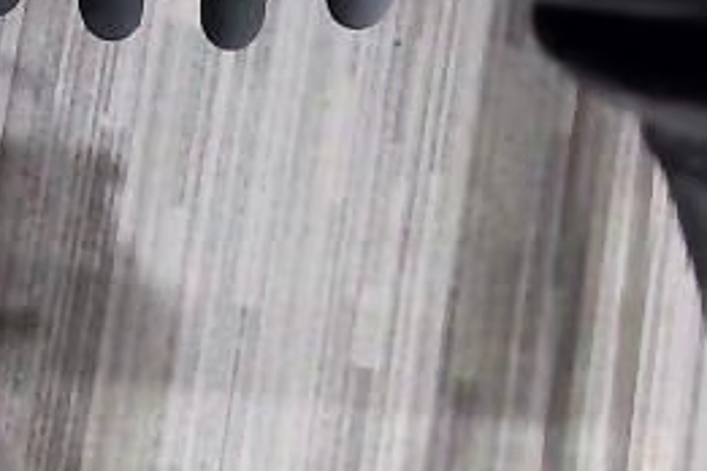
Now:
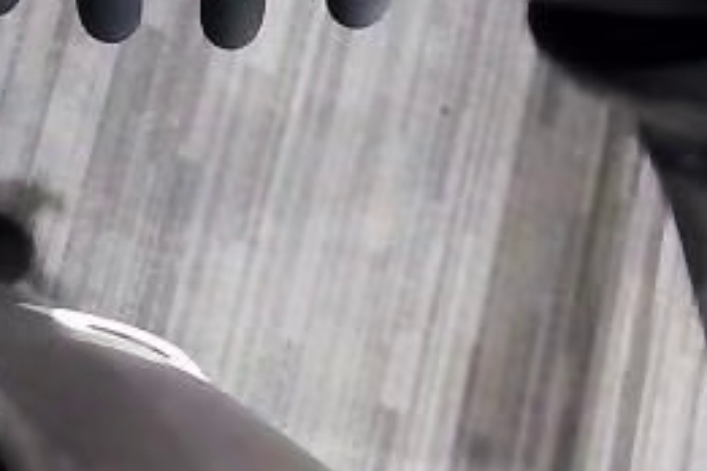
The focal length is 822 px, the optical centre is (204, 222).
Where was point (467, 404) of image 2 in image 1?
[448, 353]
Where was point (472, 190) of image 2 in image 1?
[435, 124]
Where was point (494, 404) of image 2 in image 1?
[478, 350]
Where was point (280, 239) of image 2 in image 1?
[224, 201]
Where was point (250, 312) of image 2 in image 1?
[199, 282]
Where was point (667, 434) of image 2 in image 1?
[674, 357]
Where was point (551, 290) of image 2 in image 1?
[532, 222]
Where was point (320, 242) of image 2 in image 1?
[270, 199]
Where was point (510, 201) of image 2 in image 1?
[478, 131]
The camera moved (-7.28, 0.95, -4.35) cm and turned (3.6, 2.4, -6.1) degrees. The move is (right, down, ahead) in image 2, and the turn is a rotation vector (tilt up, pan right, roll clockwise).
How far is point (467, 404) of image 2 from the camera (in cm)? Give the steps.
Same point in image 1: (448, 353)
Lens distortion: small
Without the rotation = (448, 353) rotated by (-3.6, -2.4, 6.1) degrees = (396, 428)
Parallax in x = 396 - 467 = -71 px
Pixels from centre = 396 - 204 = 192 px
Depth = (focal length * move right - pixels from centre * move ahead) / parallax = (822 * (-7.28) - 192 * (-4.35)) / (-71) = (-5984.16 - (-835.2)) / (-71) = -5148.96 / (-71) = 72.5 cm
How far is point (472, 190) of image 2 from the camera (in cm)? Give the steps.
Same point in image 1: (435, 124)
Lens distortion: small
Without the rotation = (435, 124) rotated by (-3.6, -2.4, 6.1) degrees = (404, 200)
Parallax in x = 404 - 472 = -68 px
Pixels from centre = 404 - 204 = 200 px
Depth = (focal length * move right - pixels from centre * move ahead) / parallax = (822 * (-7.28) - 200 * (-4.35)) / (-68) = (-5984.16 - (-870)) / (-68) = -5114.16 / (-68) = 75.2 cm
